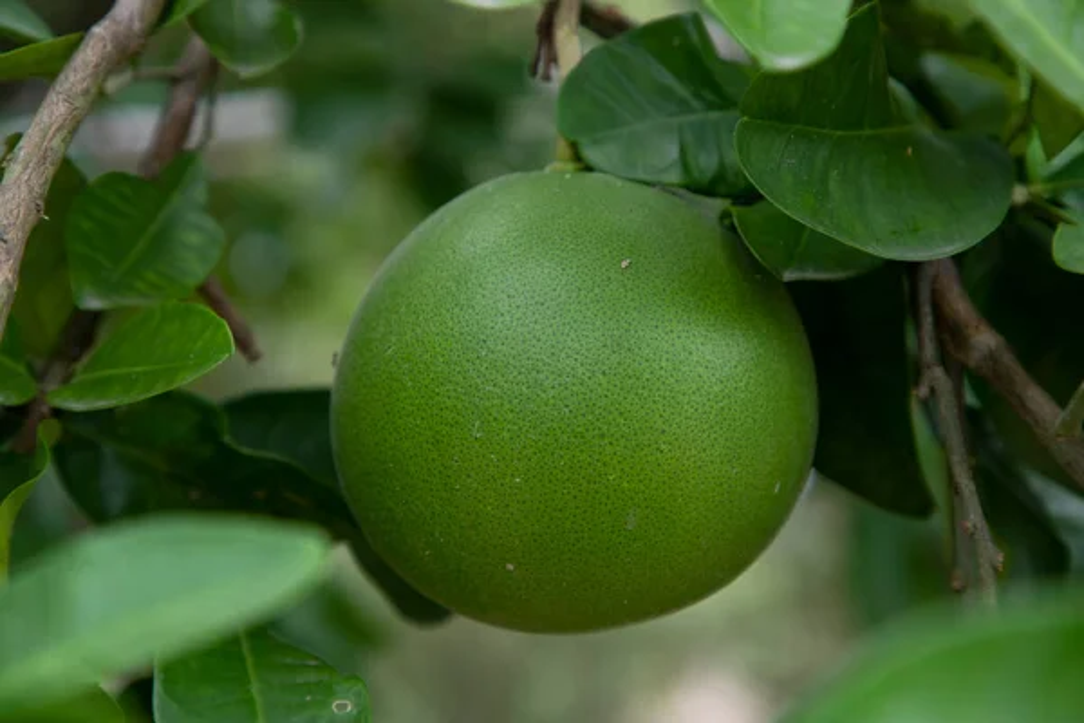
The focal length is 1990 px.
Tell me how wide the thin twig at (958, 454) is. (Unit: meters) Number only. 0.006
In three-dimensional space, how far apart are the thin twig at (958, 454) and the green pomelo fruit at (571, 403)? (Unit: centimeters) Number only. 11.6
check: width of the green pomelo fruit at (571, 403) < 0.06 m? no
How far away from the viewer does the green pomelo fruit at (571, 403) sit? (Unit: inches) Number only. 21.4
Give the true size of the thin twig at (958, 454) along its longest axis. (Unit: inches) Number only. 3.9
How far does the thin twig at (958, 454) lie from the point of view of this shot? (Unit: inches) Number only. 22.5
